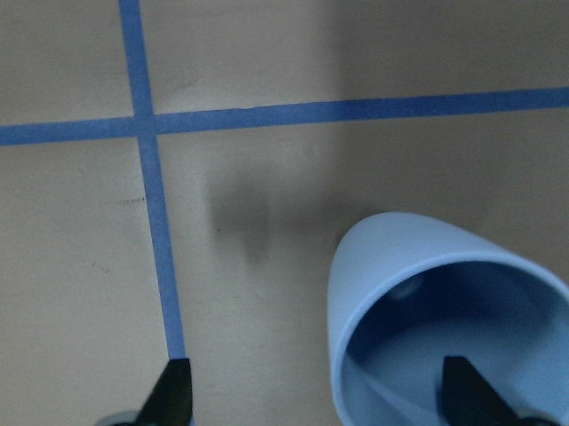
[request] Estimate how far from the lens the spot at pixel (412,134) is.
[reply] 20.9 cm
[request] Camera distance of the spot at pixel (49,87)?
[reply] 20.4 cm
[request] The spot at pixel (140,390) or the spot at pixel (332,132): which one is nearer the camera?
[reply] the spot at pixel (332,132)
[request] camera distance: the spot at pixel (543,356) less than the spot at pixel (348,186)?
[reply] yes
[request] How far into the scene is the spot at pixel (394,202), counting from the camera?
[reply] 21.7 cm
